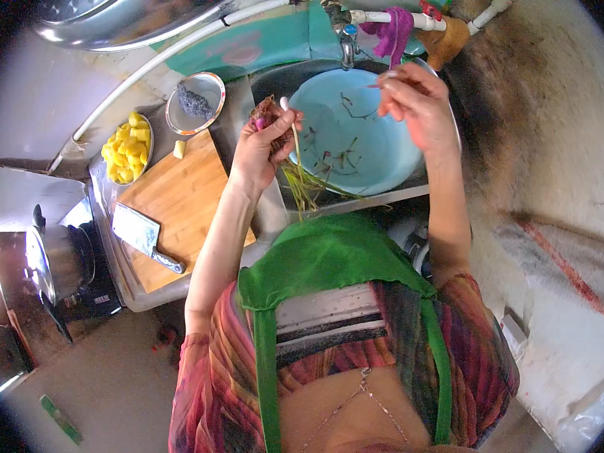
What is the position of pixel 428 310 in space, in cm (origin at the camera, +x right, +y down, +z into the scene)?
(12.1, 8.1, 18.9)

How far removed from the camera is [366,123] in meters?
0.59

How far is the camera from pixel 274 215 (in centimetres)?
49.2

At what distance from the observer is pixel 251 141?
26.8cm

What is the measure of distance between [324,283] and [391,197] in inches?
11.37

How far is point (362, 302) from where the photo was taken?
0.20m

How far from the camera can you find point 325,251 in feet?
0.95

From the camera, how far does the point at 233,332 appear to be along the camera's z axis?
0.656ft

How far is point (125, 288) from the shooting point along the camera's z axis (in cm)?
55.5

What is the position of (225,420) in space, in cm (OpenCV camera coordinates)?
(-6.9, 17.0, 14.2)

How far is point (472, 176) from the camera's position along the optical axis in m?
0.55

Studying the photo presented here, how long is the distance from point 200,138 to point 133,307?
579 mm

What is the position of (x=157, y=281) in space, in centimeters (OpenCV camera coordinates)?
(-40.1, 15.0, 53.6)

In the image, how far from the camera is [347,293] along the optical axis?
0.21m
